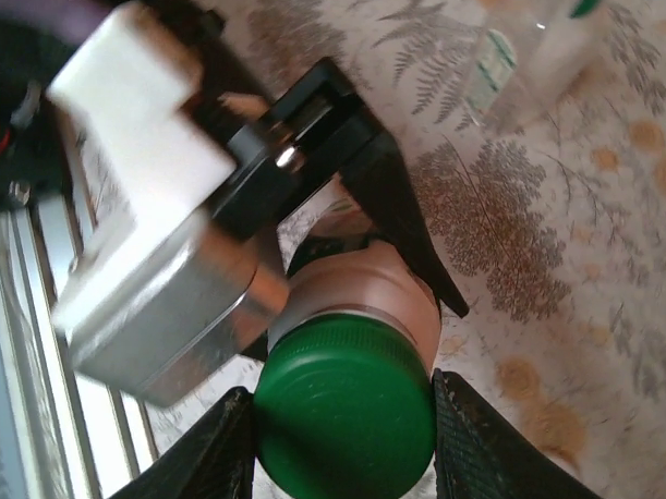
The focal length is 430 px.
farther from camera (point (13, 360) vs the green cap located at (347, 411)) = point (13, 360)
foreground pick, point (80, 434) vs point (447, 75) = point (80, 434)
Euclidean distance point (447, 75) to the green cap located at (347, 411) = 13.1 in
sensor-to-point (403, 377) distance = 3.5 in
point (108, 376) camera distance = 3.2 in
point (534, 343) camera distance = 11.9 in
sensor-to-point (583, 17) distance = 9.1 in
